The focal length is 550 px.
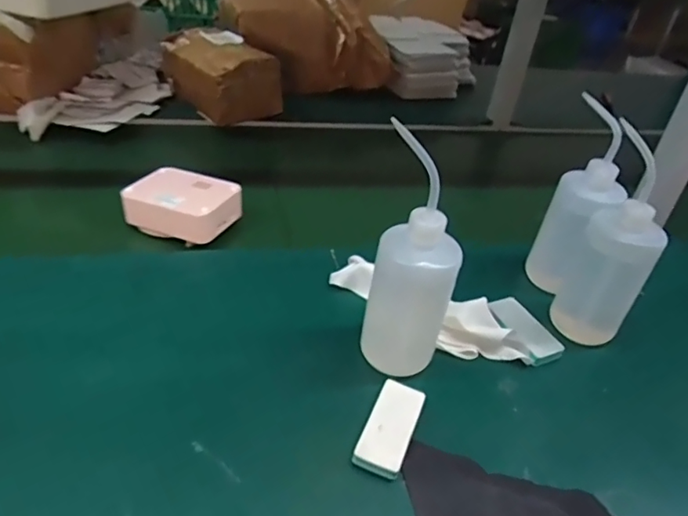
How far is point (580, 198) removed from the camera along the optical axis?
1.993ft

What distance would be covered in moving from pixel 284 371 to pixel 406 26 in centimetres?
107.3

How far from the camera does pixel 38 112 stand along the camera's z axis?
87.4cm

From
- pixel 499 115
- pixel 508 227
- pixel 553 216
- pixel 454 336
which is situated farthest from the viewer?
pixel 499 115

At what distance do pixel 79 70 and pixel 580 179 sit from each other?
0.873 metres

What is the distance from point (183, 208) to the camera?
2.177 feet

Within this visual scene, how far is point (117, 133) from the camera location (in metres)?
0.916

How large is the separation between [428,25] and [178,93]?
654 millimetres

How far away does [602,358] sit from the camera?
24.32 inches

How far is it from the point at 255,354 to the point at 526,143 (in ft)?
2.470

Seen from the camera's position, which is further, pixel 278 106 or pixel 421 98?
pixel 421 98

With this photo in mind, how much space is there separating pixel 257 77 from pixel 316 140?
157 mm

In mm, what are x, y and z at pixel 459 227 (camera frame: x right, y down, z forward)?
(176, -46, 836)

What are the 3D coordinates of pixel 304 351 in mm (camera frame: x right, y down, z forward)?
(-41, 97, 566)

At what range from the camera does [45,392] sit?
50.6 centimetres

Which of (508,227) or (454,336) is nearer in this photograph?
(454,336)

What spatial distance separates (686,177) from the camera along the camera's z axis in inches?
29.69

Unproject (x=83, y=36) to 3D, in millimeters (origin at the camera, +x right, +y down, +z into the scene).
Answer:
(-462, -392, 971)

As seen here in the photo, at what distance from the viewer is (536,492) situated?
465mm

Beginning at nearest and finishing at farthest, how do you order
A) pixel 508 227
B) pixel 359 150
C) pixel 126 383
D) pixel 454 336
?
1. pixel 126 383
2. pixel 454 336
3. pixel 508 227
4. pixel 359 150

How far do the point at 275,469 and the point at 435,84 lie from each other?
3.082ft

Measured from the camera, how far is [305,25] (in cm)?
105.9

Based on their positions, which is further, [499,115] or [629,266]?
[499,115]
